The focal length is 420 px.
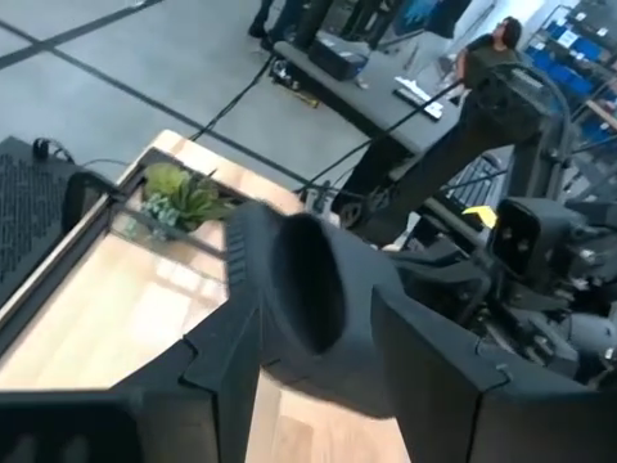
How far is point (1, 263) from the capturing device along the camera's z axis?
2.393ft

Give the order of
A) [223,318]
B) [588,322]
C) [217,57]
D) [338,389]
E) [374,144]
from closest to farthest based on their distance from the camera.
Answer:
1. [223,318]
2. [338,389]
3. [588,322]
4. [374,144]
5. [217,57]

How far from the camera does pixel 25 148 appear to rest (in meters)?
0.94

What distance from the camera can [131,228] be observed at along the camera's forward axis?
554 millimetres

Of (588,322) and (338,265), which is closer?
(338,265)

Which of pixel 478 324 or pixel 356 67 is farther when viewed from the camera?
pixel 356 67

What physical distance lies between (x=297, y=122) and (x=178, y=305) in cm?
288.6

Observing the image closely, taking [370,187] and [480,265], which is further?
[370,187]

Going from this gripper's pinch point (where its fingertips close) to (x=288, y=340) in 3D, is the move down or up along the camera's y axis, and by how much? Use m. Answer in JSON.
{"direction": "down", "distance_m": 0.023}

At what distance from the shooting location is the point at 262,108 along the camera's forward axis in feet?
9.84

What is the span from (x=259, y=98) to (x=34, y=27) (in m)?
1.47

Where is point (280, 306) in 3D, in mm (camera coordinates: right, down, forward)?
(-12, 31, 173)

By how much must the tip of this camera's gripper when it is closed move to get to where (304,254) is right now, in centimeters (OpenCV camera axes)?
(-0.6, -0.9, 9.5)

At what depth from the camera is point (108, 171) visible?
6.028ft

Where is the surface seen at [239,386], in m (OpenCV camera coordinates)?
(-0.013, 0.028, 0.075)

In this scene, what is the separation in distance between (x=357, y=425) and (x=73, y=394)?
577mm

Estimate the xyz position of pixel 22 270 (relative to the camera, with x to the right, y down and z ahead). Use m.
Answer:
(-0.534, 0.073, 0.740)

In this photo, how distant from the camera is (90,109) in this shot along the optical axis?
208.8 centimetres

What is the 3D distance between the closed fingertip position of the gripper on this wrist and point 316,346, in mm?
76

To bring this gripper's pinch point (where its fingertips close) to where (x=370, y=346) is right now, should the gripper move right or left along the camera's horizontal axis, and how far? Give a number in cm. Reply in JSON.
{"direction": "right", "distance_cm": 2.5}

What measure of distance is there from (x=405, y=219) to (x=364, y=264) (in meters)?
0.44

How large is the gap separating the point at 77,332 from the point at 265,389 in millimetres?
153

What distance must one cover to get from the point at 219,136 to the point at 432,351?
8.301 feet

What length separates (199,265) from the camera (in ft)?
1.35

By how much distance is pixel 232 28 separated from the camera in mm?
3868

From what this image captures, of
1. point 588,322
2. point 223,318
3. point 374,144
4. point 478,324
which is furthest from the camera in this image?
point 374,144

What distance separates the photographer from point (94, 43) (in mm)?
2534
